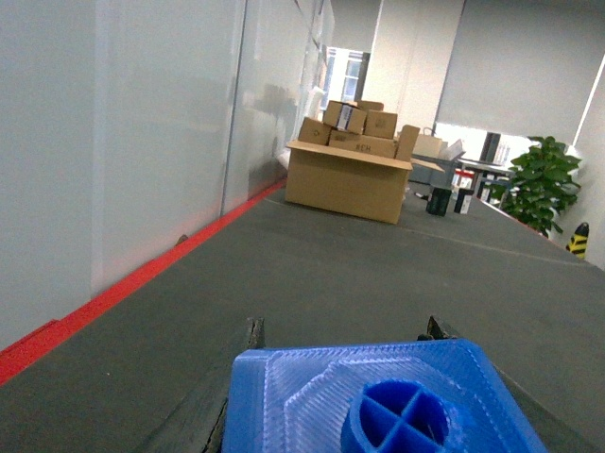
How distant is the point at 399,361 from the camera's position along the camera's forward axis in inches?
2.83

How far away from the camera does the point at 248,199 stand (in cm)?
151.5

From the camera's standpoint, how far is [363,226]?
4.569ft

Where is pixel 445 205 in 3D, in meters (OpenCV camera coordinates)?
(0.655, -0.147, 1.864)

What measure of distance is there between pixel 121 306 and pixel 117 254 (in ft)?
0.408

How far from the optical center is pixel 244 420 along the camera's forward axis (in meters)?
0.062

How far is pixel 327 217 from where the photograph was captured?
1.431 meters

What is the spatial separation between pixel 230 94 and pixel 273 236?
43.2 centimetres

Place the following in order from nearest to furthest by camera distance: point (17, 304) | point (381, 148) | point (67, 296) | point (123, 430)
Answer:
point (123, 430), point (17, 304), point (67, 296), point (381, 148)

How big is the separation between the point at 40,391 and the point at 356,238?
94.6 centimetres

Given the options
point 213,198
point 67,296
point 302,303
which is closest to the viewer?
point 67,296

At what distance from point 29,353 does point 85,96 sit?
14.29 inches

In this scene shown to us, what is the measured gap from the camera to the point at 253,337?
3.29 inches

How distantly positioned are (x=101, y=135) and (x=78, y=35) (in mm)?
142

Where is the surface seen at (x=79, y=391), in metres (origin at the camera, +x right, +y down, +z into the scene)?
(-0.264, 0.178, 0.431)

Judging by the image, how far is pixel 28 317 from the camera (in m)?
0.514

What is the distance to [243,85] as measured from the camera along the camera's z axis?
1.201 meters

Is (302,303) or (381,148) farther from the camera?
(381,148)

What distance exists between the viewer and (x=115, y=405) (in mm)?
421

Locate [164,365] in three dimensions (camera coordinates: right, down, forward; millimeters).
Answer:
(-193, 171, 497)

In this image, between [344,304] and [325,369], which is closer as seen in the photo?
[325,369]

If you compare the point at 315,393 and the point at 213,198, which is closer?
the point at 315,393

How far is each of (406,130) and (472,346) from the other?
1.471 m
